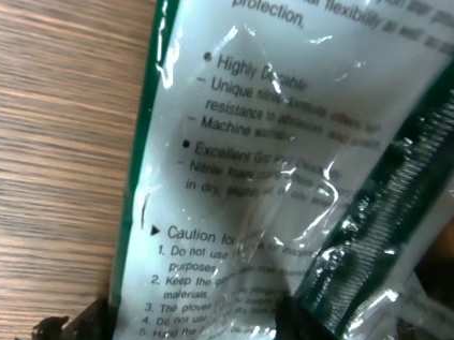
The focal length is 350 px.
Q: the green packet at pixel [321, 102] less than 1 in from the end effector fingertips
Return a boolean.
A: false
